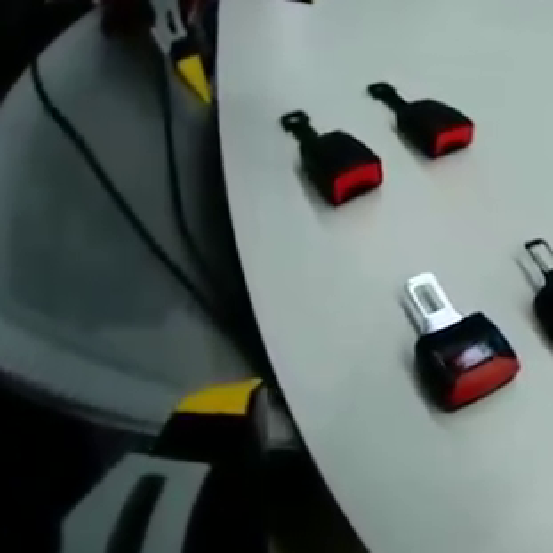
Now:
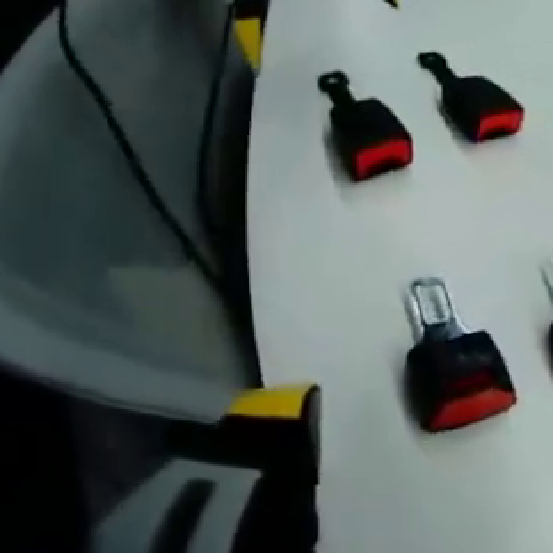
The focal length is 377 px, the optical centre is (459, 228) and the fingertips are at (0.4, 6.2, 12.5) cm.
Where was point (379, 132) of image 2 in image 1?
[349, 159]
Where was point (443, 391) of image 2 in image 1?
[454, 372]
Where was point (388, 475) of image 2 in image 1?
[418, 456]
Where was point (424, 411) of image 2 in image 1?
[439, 393]
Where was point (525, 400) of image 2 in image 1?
[527, 368]
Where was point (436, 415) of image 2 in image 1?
[451, 394]
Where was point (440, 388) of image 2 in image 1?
[450, 370]
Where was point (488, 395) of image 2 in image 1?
[494, 369]
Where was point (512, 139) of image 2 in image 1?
[467, 151]
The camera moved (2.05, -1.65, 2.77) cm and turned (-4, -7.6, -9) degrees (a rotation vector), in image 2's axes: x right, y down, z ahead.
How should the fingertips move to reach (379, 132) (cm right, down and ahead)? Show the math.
In image 1: (349, 159)
Lens distortion: small
With the camera's turn undone = (349, 159) rotated by (4, 7.6, 9) degrees = (414, 121)
Parallax in x = 414 - 379 = 35 px
Pixels from centre = 414 - 459 = -45 px
Depth = (focal length * move right - pixels from centre * move ahead) / parallax = (377 * 2.05 - (-45) * 2.77) / 35 = (772.85 - (-124.65)) / 35 = 897.5 / 35 = 25.6 cm
Right of the camera ~ -5.7 cm
Down from the camera ~ -6.8 cm
Offset = (right, down, depth) - fingertips = (-5.7, -6.8, 25.6) - (0.4, 6.2, 12.5) = (-6.1, -13.0, 13.1) cm
Between the fingers? no
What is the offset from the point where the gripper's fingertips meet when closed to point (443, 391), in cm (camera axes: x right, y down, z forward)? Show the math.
In image 1: (454, 372)
Lens distortion: too large to triangulate
Depth by eye ~ 16.8 cm
Right of the camera ~ -0.8 cm
Down from the camera ~ 7.8 cm
Offset = (right, down, depth) - fingertips = (-0.8, 7.8, 16.8) - (0.4, 6.2, 12.5) = (-1.2, 1.6, 4.3) cm
Between the fingers? no
